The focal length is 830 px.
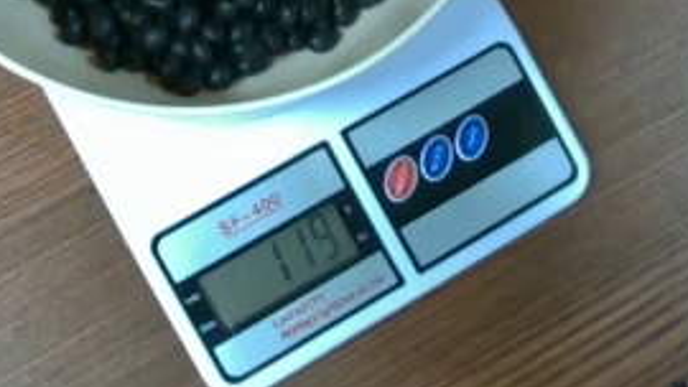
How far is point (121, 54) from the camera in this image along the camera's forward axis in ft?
0.817

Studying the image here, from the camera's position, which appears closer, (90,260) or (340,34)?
(340,34)

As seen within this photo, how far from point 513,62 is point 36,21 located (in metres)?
0.159

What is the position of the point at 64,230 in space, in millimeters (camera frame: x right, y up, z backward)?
(-98, -13, -290)

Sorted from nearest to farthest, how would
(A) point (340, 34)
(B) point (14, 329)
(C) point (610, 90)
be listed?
(A) point (340, 34)
(B) point (14, 329)
(C) point (610, 90)

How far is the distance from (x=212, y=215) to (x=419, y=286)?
0.243 feet

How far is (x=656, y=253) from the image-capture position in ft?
1.027

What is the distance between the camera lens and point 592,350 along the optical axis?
0.307 m

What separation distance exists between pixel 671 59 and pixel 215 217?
0.608 feet

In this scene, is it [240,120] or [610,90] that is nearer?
[240,120]

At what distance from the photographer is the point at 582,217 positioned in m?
0.311

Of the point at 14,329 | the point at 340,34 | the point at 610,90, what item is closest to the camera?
the point at 340,34

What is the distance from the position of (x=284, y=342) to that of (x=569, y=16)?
0.163m

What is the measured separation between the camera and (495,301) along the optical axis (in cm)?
30.5

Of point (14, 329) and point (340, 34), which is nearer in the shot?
point (340, 34)

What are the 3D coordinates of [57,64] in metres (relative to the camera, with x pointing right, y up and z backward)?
(-0.081, 0.036, -0.229)

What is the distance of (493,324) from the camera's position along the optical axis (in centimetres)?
30.4

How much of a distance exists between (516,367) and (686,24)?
14.8cm

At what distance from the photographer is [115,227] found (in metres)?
0.292

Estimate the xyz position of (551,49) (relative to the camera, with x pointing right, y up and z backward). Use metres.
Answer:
(0.079, 0.055, -0.315)

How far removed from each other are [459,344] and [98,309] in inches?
5.04

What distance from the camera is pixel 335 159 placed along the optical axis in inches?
11.05

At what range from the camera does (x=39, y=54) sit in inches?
8.99
